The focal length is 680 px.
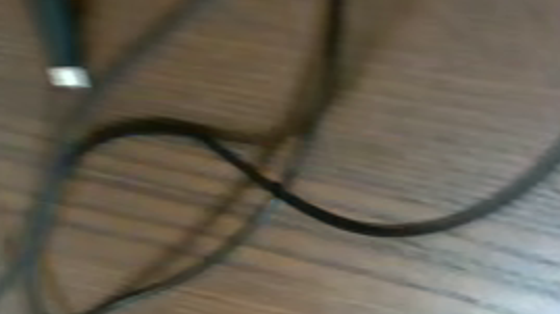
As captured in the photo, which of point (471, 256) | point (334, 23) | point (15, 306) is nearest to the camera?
point (334, 23)

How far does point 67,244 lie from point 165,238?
0.123 feet

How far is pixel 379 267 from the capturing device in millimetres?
221

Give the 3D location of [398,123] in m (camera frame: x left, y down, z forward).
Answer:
(-0.032, -0.009, 0.204)

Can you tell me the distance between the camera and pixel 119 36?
0.202 m

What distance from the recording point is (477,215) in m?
0.212

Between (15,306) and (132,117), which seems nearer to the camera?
(132,117)

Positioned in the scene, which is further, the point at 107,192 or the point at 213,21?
the point at 107,192

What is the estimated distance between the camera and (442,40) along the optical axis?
7.67 inches

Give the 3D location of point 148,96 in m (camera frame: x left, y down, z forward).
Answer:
(0.040, -0.019, 0.208)

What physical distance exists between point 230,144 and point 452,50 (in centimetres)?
6.6

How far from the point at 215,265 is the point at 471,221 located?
7.9 centimetres

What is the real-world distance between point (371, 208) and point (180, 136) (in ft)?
0.204

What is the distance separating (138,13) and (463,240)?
4.61 inches

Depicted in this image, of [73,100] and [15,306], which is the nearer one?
[73,100]

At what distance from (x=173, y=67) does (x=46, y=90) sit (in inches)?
1.70

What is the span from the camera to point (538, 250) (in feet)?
0.701

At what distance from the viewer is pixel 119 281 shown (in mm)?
235

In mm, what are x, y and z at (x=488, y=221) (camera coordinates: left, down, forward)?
(-59, 19, 212)

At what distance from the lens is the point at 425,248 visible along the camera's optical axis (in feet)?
0.712

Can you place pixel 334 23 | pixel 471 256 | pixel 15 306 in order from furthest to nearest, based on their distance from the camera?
pixel 15 306, pixel 471 256, pixel 334 23

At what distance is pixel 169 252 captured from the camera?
22.8 centimetres

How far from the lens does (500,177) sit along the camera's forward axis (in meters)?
0.207
